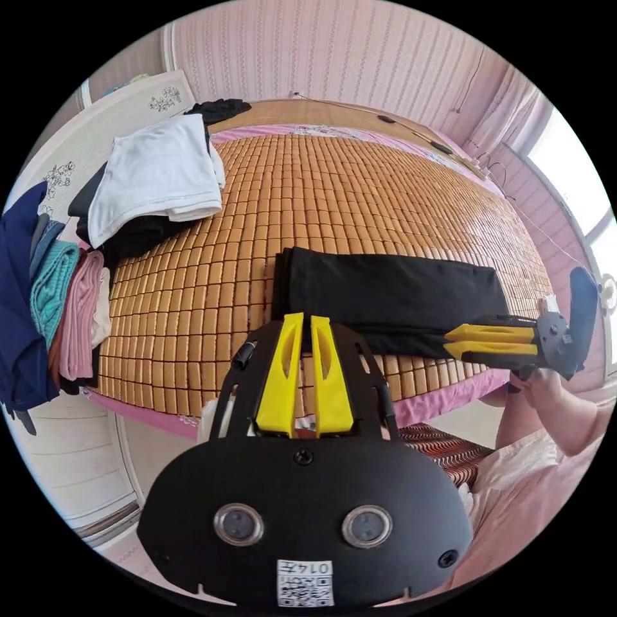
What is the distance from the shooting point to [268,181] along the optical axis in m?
0.373

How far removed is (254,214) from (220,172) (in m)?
0.137

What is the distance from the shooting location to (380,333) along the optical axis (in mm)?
268

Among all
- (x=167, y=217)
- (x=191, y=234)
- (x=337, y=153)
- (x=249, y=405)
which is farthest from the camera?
(x=337, y=153)

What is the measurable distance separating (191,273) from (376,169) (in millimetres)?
591

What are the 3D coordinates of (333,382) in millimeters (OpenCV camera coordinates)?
(10, 30, 76)

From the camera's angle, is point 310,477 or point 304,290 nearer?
point 310,477

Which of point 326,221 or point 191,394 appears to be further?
point 326,221

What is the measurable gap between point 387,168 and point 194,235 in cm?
60.8

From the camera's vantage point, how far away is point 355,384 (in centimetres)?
7.5

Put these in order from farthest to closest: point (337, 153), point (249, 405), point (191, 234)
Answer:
point (337, 153), point (191, 234), point (249, 405)

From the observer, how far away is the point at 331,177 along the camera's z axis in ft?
1.319

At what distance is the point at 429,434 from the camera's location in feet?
1.541

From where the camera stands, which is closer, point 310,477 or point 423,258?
point 310,477

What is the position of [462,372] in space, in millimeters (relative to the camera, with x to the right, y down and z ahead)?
(293, 110, 264)

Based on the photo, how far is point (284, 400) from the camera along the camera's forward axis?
0.224ft

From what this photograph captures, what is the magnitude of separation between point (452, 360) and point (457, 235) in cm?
36.1

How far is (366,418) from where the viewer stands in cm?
6.1

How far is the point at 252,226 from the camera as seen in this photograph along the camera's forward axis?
329 millimetres

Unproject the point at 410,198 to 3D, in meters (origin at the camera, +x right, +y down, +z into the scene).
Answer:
(0.288, -0.333, 0.409)

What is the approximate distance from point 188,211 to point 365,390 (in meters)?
0.330

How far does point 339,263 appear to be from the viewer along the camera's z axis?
301mm

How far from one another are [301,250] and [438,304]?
10.82 inches
